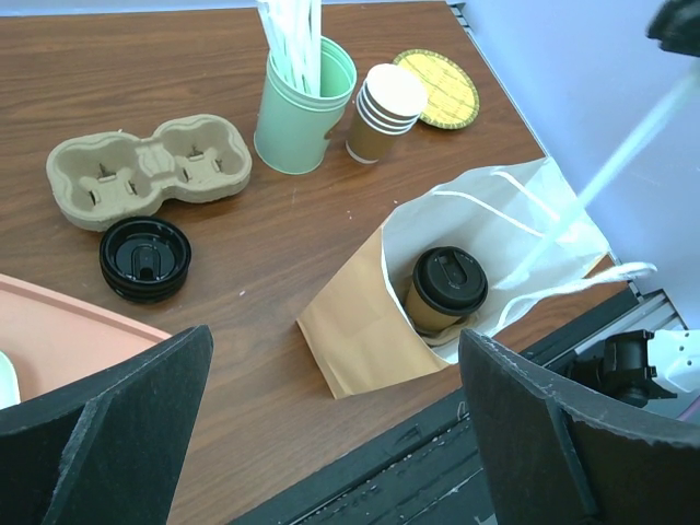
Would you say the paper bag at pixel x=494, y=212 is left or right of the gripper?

Looks like right.

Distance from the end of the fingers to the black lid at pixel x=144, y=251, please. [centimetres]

39 cm.

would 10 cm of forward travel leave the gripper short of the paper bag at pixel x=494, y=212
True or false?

true

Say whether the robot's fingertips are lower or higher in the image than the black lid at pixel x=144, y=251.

The robot's fingertips are lower in the image.

